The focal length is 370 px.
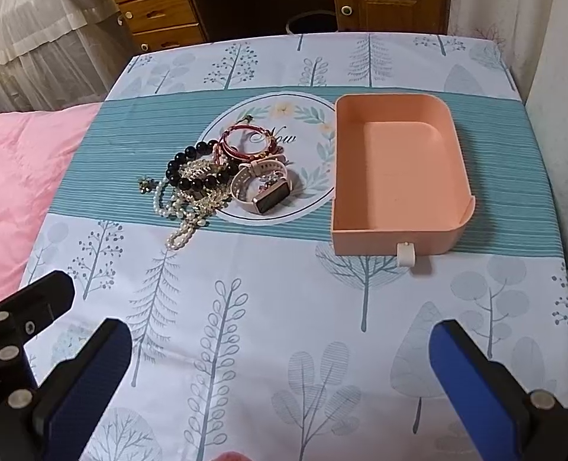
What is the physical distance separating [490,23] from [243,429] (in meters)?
0.81

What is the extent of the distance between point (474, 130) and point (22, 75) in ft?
6.32

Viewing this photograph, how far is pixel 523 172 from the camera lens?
346mm

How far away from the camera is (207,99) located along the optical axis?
0.50 metres

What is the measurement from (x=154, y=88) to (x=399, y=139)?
0.40 metres

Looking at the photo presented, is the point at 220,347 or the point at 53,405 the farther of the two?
the point at 220,347

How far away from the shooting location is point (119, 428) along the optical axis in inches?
11.83

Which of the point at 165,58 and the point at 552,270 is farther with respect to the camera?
the point at 165,58

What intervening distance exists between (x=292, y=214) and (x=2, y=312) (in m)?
0.30

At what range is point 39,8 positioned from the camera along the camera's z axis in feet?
3.30

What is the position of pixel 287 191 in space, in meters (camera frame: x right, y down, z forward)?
(0.004, -0.041, 0.384)

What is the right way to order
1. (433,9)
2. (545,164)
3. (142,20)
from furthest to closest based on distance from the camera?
(142,20) → (433,9) → (545,164)

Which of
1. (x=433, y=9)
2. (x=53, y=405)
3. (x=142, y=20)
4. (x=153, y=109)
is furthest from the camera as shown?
(x=142, y=20)

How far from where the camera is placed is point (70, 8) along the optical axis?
1.01 m

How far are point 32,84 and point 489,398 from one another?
79.26 inches

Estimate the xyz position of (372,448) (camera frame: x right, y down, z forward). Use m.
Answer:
(0.074, 0.184, 0.258)

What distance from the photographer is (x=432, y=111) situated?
37.9 cm

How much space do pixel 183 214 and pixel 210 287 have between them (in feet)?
0.32

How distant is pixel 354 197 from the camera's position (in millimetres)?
369

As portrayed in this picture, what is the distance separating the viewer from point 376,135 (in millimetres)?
404

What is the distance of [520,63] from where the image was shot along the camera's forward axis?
45.6cm

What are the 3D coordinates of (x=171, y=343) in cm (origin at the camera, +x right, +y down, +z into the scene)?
(-11.1, 11.2, 33.5)

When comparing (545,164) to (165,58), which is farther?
(165,58)
